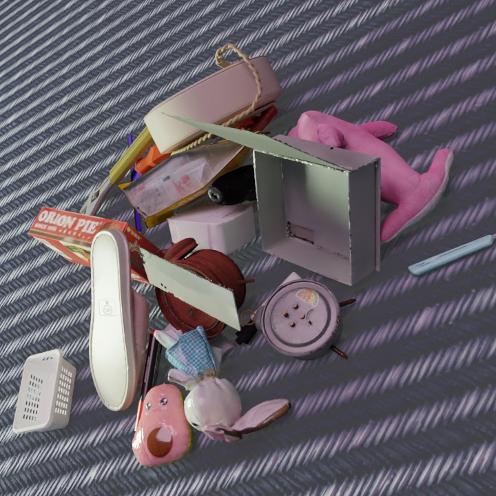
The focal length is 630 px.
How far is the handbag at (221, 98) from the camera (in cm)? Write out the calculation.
Edge pixels: (148, 131), (274, 72)
True span parallel to the image plane ≈ 21.5 cm
Span in pixels = √((274 − 148)² + (131 − 72)²) = 139 px
Distance from the camera = focal length × true span / span in pixels = 630 × 21.5 / 139 = 97.4 cm
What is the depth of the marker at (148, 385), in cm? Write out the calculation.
Edge pixels: (152, 329), (135, 431)
True span parallel to the image plane ≈ 14.9 cm
Span in pixels = √((152 − 135)² + (431 − 329)²) = 103 px
Distance from the camera = focal length × true span / span in pixels = 630 × 14.9 / 103 = 91.1 cm
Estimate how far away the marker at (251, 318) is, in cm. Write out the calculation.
Edge pixels: (293, 271), (236, 343)
True span parallel to the image plane ≈ 12.6 cm
Span in pixels = √((293 − 236)² + (343 − 271)²) = 92 px
Distance from the camera = focal length × true span / span in pixels = 630 × 12.6 / 92 = 86.3 cm
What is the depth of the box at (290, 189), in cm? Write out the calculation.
Edge pixels: (209, 75), (377, 271)
True span parallel to the image plane ≈ 30.5 cm
Span in pixels = √((377 − 209)² + (271 − 75)²) = 258 px
Distance from the camera = focal length × true span / span in pixels = 630 × 30.5 / 258 = 74.5 cm
